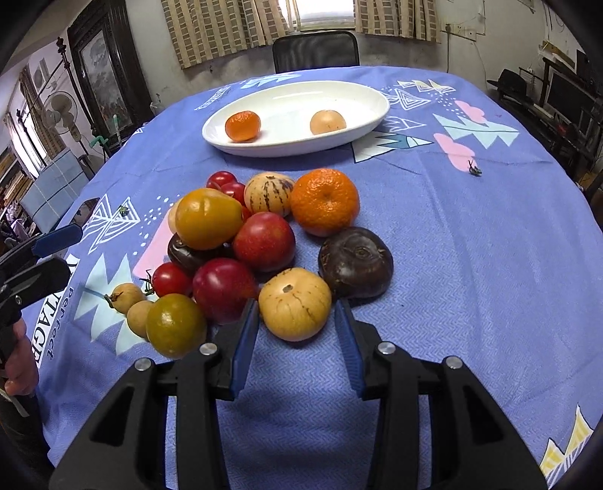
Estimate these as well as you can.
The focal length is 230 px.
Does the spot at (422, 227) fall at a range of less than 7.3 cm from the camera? No
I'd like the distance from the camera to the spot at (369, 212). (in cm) 17.4 cm.
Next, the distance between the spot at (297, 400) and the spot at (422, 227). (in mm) About 143 mm, straight-line.
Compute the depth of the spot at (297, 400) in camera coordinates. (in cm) Its depth is about 10.2 cm.
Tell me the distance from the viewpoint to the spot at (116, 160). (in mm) About 373 mm.
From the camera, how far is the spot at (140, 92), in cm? Depth: 103.4 cm.
